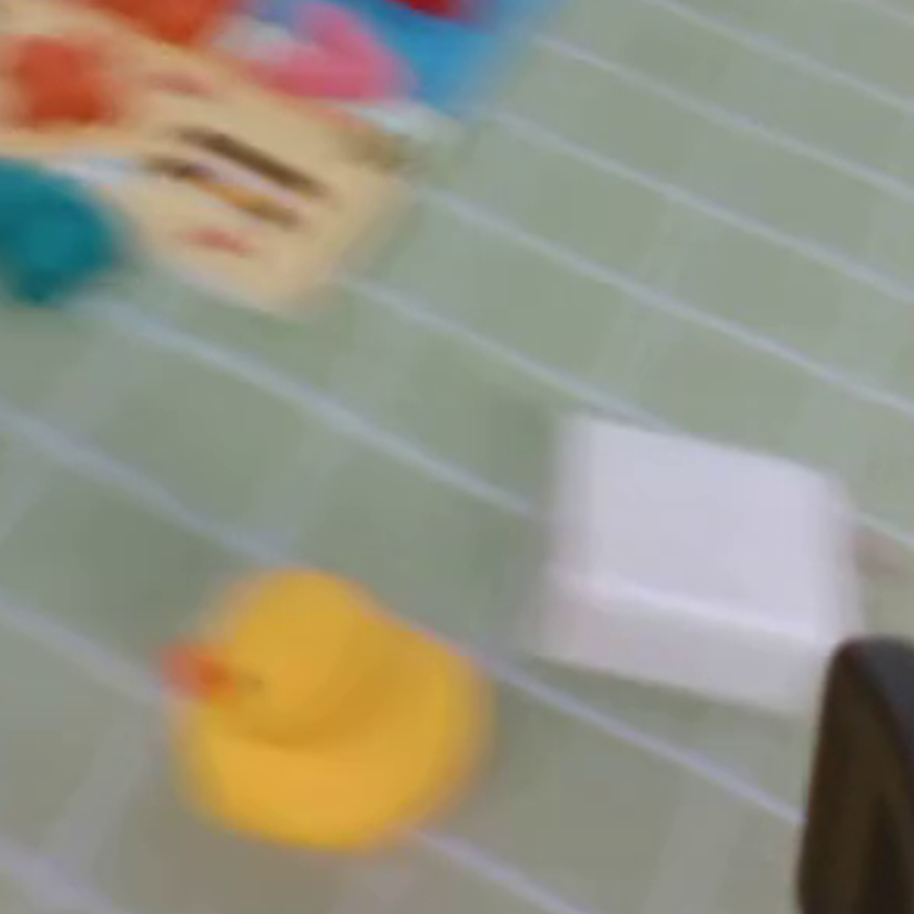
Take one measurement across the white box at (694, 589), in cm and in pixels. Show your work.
Physical size ≈ 4.6 cm
Edge pixels: (670, 687), (730, 448)
Size in the image = √((730 - 670)² + (687 - 448)²) = 246 px
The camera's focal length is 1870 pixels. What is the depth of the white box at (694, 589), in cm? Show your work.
Distance = focal length · physical size / size in the image = 1870 · 4.6 / 246 = 35.0 cm
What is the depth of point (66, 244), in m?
0.385
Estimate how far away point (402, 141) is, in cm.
43.7
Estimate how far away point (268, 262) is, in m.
0.402
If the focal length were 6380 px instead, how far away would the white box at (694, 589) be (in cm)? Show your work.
Distance = focal length · physical size / size in the image = 6380 · 4.6 / 246 = 119.3 cm
